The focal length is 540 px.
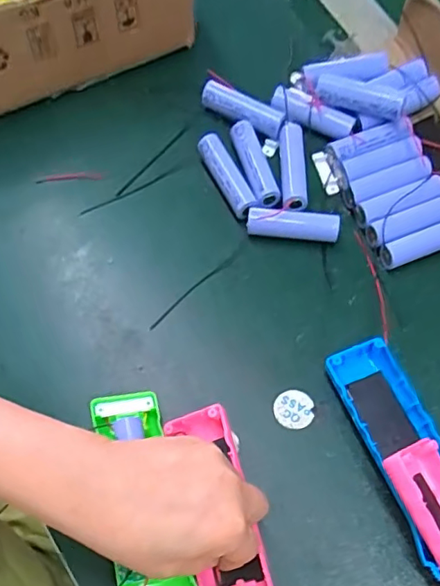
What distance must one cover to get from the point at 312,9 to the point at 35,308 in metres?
0.345

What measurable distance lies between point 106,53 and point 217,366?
0.840ft

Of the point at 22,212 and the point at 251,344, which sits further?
the point at 22,212

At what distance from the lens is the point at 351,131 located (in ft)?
1.506

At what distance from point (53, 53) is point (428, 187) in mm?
286

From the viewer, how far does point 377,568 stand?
30.5cm

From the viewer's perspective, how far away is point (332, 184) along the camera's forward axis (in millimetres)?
446

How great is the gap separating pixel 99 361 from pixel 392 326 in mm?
205

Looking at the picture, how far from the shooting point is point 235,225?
1.417 feet

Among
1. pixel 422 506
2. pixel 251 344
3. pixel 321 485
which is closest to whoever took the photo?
pixel 422 506

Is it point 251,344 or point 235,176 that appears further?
point 235,176

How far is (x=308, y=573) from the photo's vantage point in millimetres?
303

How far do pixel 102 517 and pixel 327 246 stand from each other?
10.62 inches

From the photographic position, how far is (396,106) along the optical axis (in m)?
0.446

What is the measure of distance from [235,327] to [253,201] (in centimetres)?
9.4

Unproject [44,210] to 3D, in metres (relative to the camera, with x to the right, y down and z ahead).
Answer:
(-0.129, -0.052, 0.439)

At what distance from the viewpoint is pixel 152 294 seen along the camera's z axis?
0.401 metres

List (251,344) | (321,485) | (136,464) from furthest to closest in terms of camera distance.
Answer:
1. (251,344)
2. (321,485)
3. (136,464)

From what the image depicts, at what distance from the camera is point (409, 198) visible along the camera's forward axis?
425mm

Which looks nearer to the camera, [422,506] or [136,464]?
[136,464]

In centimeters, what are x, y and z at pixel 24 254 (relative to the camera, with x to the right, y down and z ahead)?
(-14.0, -2.0, 41.8)

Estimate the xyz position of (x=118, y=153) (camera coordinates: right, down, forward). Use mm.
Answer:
(-76, -95, 462)

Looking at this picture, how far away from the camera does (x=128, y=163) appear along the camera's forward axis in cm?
45.6
